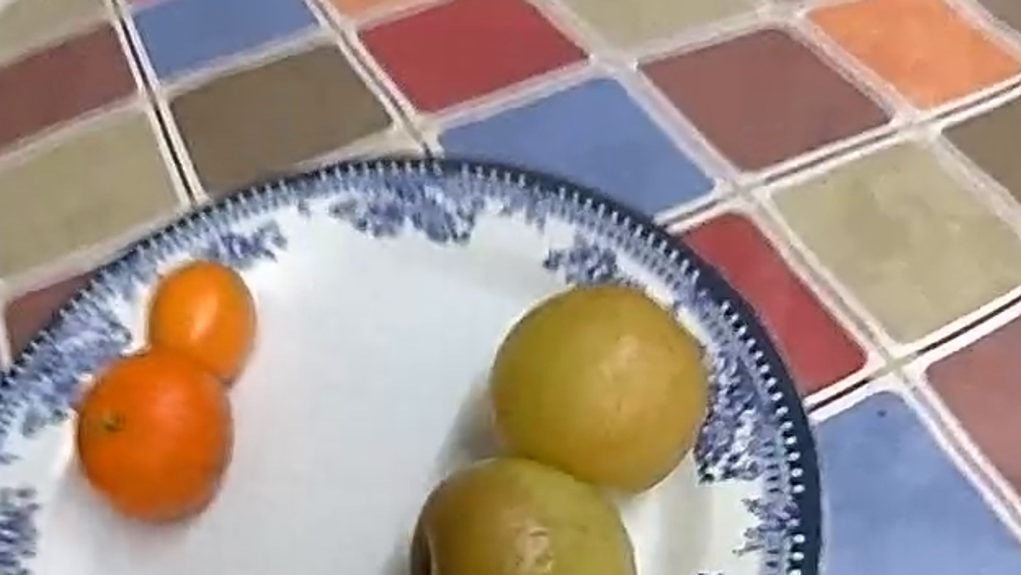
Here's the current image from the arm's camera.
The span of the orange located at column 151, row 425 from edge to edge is 3.8 cm.
